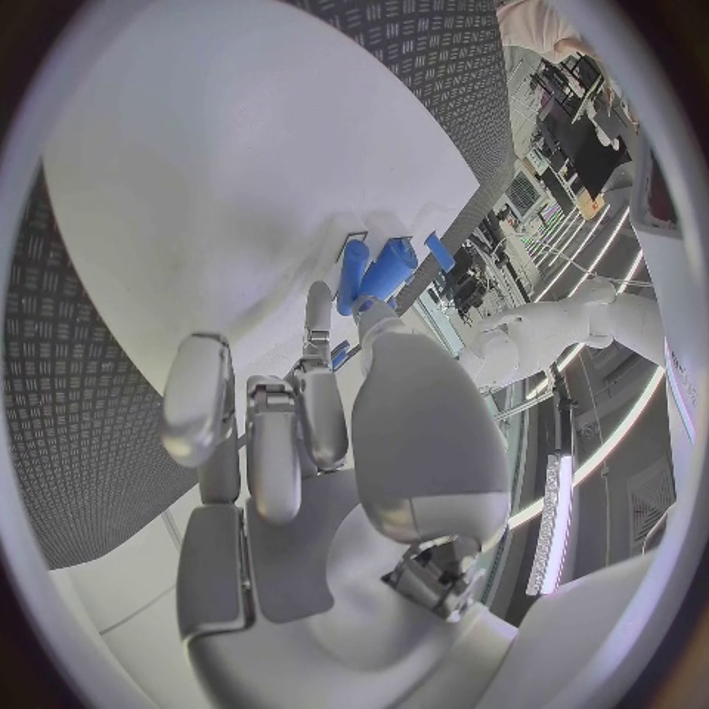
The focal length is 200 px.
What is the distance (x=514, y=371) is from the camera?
280 millimetres
